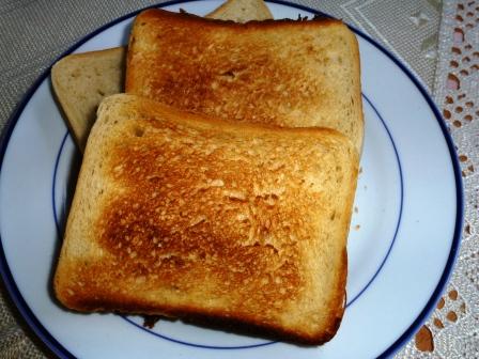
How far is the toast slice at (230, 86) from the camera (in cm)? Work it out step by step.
Edges: (129, 36), (360, 89)
True size ~ 12.6 cm
Size in pixels = sqrt((360 - 129)**2 + (89 - 36)**2) = 237 px
Focal length ~ 460 px
Depth = focal length * true size / size in pixels = 460 * 12.6 / 237 = 24.5 cm
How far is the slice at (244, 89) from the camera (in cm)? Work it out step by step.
Edges: (129, 34), (360, 87)
True size ~ 12.5 cm
Size in pixels = sqrt((360 - 129)**2 + (87 - 34)**2) = 237 px
Depth = focal length * true size / size in pixels = 460 * 12.5 / 237 = 24.3 cm
